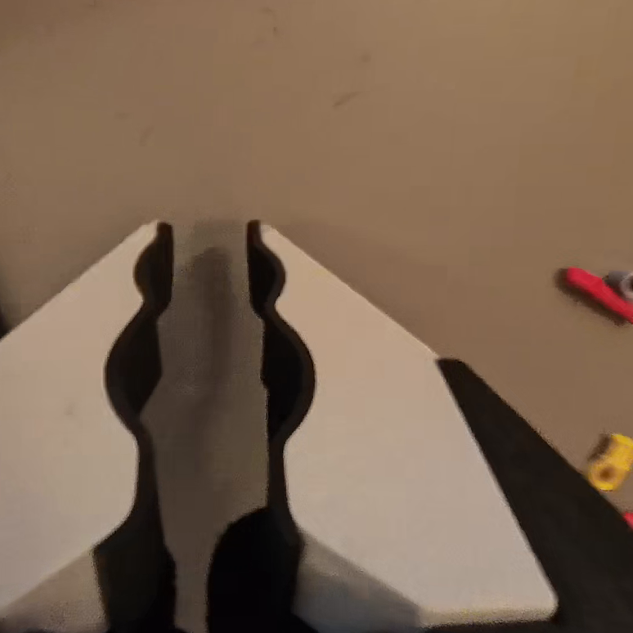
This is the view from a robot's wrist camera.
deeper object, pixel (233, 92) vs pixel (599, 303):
pixel (599, 303)
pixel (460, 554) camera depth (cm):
7.2
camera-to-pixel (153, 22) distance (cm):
15.1
